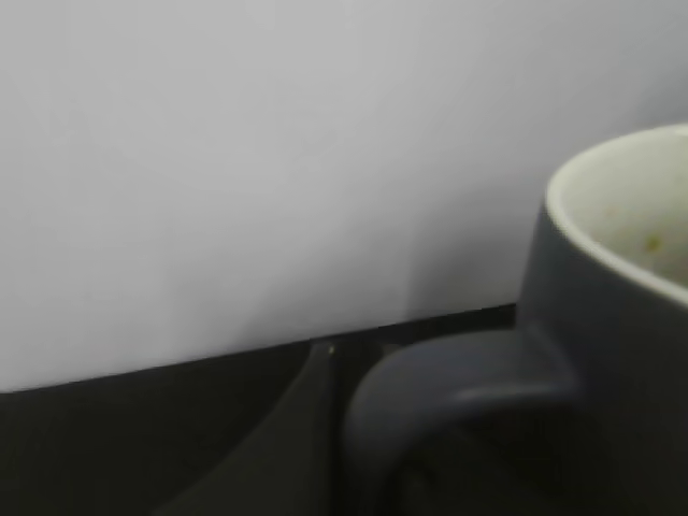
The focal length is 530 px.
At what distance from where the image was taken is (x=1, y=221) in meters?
0.172

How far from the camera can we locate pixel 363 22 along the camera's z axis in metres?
0.157

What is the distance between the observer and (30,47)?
5.83 inches

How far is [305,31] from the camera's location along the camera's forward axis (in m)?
0.156

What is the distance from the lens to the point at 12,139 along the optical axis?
0.159 m
